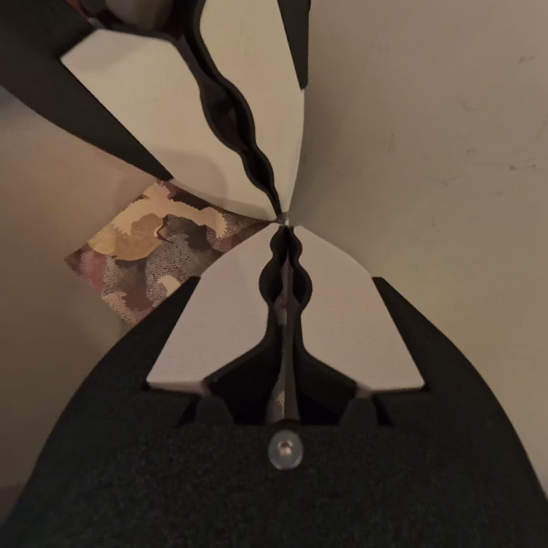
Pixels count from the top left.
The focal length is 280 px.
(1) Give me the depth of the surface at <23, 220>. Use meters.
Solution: Estimated at 0.156 meters.
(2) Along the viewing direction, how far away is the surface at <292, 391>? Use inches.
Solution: Around 6.0 inches.
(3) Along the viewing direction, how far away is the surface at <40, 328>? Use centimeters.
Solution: Looks like 15.9 centimeters.
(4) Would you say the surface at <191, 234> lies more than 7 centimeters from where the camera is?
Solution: yes
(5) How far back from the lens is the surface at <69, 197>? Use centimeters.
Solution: The surface at <69, 197> sits about 15.4 centimeters away.
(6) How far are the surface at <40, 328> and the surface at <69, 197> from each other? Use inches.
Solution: About 2.8 inches apart.
